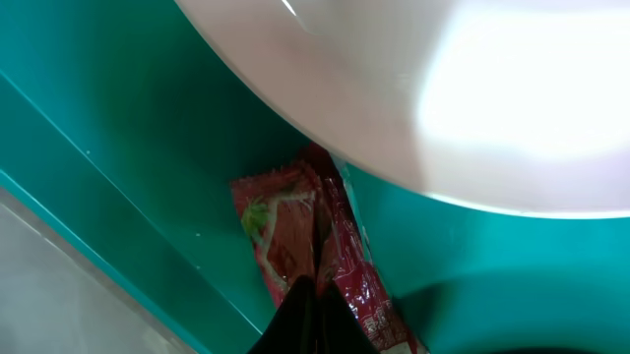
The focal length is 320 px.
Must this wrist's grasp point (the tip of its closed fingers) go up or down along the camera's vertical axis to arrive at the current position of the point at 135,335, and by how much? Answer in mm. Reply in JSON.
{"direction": "down", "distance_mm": 37}

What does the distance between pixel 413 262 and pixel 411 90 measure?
0.063 meters

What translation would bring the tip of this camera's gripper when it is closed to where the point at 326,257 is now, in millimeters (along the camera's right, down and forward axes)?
(4, -9, 5)

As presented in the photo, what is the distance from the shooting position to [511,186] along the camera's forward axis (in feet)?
0.244

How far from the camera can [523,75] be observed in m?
0.070

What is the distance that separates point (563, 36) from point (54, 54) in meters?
0.128

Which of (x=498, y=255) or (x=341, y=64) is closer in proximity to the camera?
(x=341, y=64)

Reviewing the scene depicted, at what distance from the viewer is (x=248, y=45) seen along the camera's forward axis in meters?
0.066

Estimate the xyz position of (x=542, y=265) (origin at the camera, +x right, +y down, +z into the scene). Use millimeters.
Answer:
(76, 29, 107)

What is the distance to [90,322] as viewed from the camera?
0.461ft

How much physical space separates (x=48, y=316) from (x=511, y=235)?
19.1cm

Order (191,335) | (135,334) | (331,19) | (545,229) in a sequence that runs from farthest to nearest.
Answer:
(135,334), (191,335), (545,229), (331,19)

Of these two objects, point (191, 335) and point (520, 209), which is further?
point (191, 335)

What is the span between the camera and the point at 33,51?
89 millimetres

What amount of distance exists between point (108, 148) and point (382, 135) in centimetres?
8.6

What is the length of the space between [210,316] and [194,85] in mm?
89

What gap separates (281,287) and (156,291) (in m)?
0.047

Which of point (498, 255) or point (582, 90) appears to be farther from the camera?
point (498, 255)

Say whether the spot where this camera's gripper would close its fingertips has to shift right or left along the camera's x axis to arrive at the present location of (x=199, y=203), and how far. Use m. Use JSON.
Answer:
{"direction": "left", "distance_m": 0.039}

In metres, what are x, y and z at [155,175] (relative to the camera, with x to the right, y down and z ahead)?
(-0.053, -0.001, 0.105)

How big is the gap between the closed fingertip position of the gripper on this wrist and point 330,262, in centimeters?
1.1

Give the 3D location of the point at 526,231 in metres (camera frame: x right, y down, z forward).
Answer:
(0.067, 0.017, 0.101)

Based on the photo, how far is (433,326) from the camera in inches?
4.95

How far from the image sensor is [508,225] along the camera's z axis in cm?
10.1

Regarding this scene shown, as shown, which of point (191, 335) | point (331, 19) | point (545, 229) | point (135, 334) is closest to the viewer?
point (331, 19)

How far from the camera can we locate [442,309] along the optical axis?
12.1 cm

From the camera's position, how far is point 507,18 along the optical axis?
0.221ft
